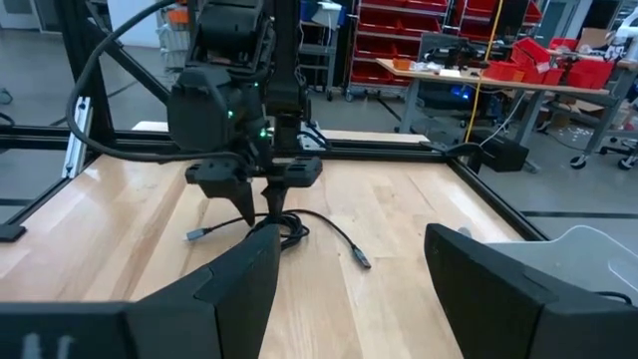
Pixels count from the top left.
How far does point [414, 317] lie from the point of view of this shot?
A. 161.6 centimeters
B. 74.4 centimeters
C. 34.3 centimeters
C
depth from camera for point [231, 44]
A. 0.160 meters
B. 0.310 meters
B
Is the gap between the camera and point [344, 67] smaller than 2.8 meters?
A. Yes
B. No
B
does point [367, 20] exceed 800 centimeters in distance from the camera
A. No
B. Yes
A
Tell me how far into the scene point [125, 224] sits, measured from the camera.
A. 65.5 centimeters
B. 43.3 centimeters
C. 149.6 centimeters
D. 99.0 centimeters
B
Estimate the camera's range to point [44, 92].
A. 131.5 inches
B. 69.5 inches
A
